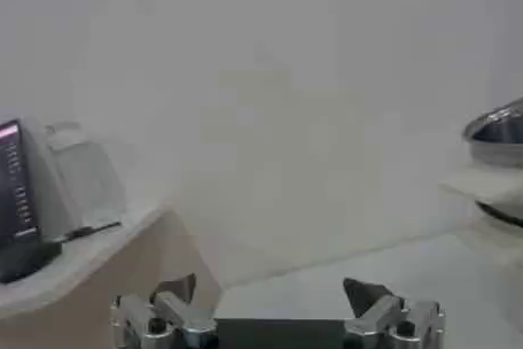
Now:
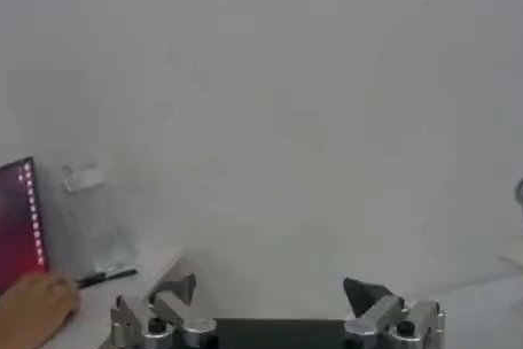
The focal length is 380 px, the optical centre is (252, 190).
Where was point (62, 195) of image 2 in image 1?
[48, 155]
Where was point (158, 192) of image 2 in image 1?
[140, 150]
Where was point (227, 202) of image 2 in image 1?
[207, 158]
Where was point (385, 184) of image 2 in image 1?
[358, 137]
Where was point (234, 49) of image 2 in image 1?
[209, 6]
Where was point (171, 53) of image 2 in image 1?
[148, 11]
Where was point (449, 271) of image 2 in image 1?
[418, 221]
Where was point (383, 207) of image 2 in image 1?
[356, 160]
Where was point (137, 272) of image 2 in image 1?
[121, 225]
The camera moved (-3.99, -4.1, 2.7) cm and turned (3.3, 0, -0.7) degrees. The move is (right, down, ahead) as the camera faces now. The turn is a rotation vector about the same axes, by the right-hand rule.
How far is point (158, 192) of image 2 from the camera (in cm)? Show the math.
In image 1: (140, 150)
Lens distortion: small
Without the rotation = (140, 150) rotated by (-3.3, 0, 0.7) degrees = (141, 171)
Shift in y = 171 - 192 = -21 px
Pixels from centre = 171 - 190 = -19 px
Depth = (focal length * move down - pixels from centre * move ahead) / shift = (380 * (-4.1) - (-19) * 2.7) / (-21) = (-1558 - (-51.3)) / (-21) = -1506.7 / (-21) = 71.7 cm
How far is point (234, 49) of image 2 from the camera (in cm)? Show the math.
In image 1: (209, 6)
Lens distortion: small
Without the rotation = (209, 6) rotated by (-3.3, 0, 0.7) degrees = (212, 32)
Shift in x = 212 - 234 = -22 px
Pixels from centre = 212 - 252 = -40 px
Depth = (focal length * move right - pixels from centre * move ahead) / shift = (380 * (-3.99) - (-40) * 2.7) / (-22) = (-1516.2 - (-108)) / (-22) = -1408.2 / (-22) = 64.0 cm
